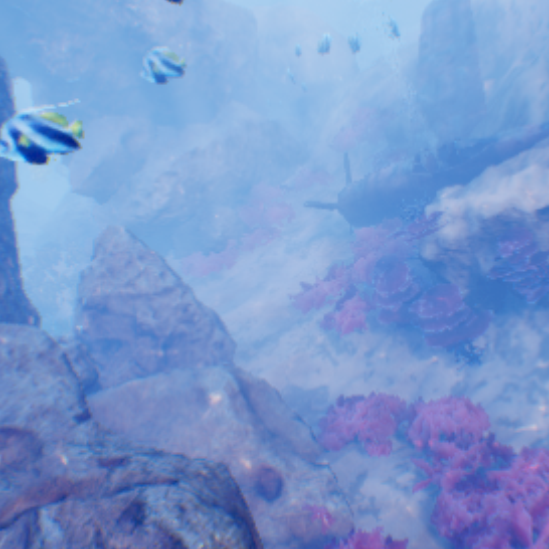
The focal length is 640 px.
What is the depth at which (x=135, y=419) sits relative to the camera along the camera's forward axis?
451 inches

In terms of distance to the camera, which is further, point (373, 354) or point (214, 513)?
point (373, 354)

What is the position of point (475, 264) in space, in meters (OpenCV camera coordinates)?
(4.17, -0.22, 12.79)

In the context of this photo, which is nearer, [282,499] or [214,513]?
[214,513]

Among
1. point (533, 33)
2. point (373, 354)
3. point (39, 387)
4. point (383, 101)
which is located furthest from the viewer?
point (383, 101)

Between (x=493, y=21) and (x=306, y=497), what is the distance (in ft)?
54.2

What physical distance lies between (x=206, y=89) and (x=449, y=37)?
34.2 feet

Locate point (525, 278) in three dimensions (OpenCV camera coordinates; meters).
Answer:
(4.88, 0.07, 11.91)

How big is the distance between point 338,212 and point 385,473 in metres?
10.7

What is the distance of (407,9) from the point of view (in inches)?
2092

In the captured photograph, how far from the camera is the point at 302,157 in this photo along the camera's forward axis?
27.2m

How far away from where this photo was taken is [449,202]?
43.4 feet

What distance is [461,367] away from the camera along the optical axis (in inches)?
487

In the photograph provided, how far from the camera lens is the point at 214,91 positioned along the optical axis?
2565cm

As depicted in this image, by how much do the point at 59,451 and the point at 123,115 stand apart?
1999 cm

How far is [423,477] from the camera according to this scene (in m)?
9.26

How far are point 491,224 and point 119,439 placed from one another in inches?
318

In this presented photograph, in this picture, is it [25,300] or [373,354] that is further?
[373,354]

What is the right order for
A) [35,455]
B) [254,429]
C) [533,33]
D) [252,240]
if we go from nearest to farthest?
[35,455] → [254,429] → [533,33] → [252,240]

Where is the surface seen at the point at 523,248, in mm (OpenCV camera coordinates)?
(4732, -504, 11612)

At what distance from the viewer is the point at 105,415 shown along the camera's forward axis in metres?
11.4

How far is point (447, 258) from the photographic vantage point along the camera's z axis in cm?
1314

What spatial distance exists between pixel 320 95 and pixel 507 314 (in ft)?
75.5
